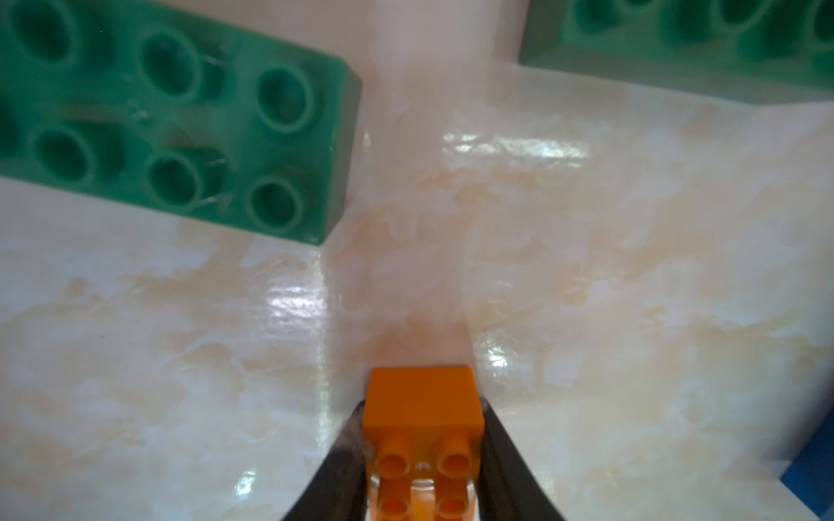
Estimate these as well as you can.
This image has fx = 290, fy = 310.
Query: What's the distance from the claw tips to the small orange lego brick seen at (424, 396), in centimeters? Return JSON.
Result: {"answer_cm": 1.8}
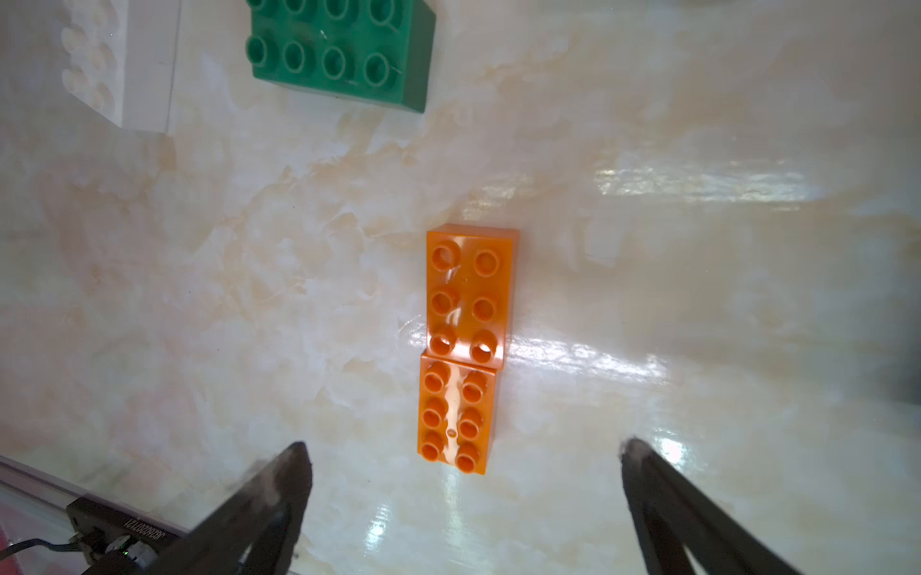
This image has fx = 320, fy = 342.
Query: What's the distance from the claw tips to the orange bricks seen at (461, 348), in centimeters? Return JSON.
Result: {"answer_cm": 3.9}
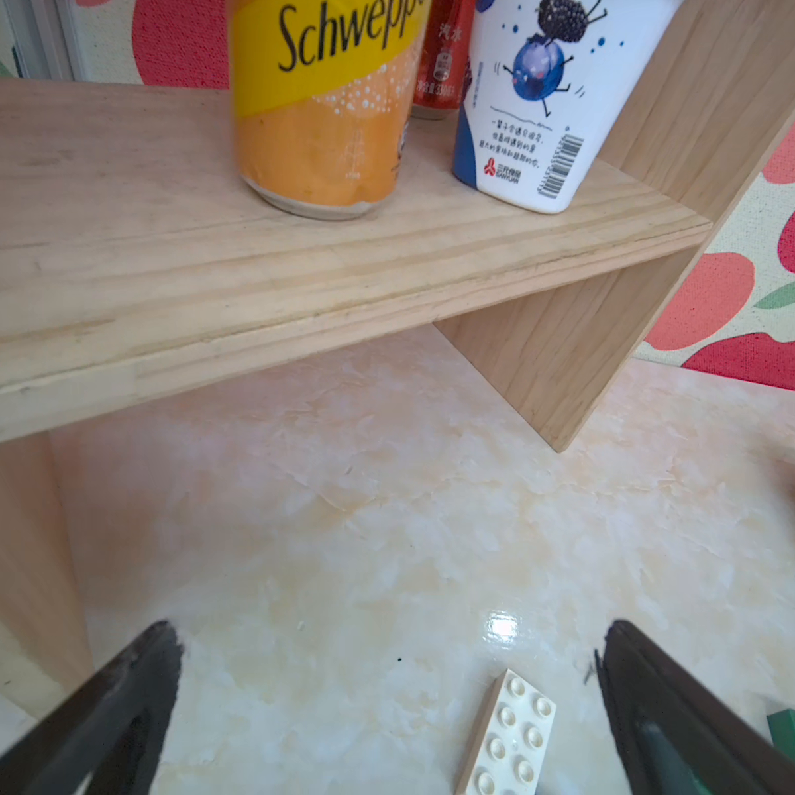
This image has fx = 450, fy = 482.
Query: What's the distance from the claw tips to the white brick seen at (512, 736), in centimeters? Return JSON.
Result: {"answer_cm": 20.1}
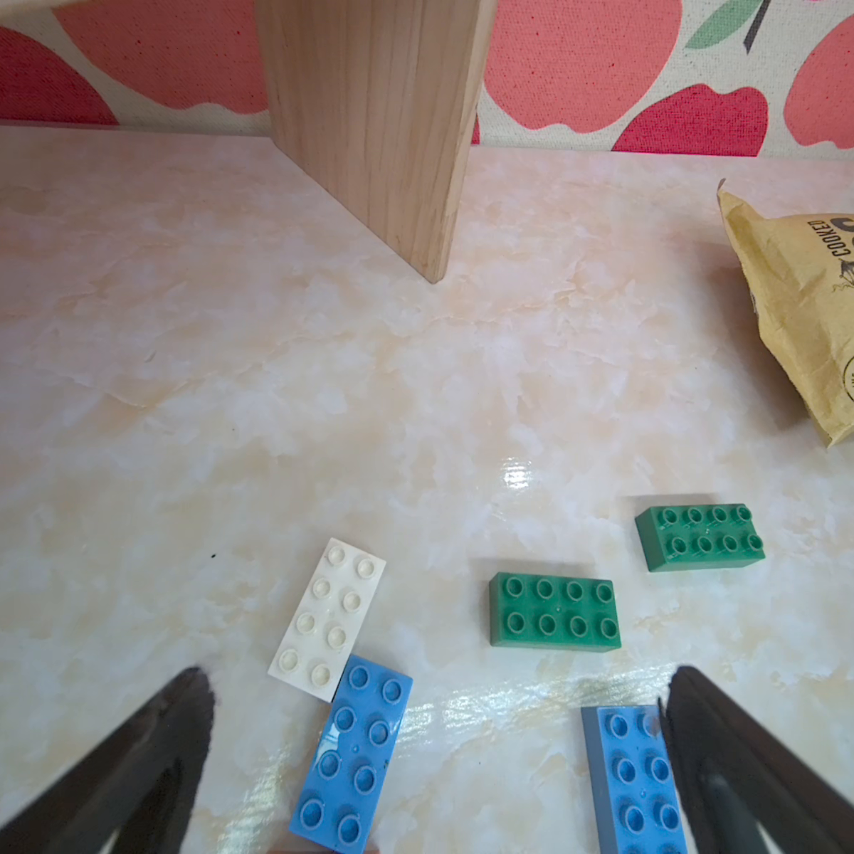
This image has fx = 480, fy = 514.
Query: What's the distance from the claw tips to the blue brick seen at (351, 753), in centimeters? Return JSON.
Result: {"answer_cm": 14.2}
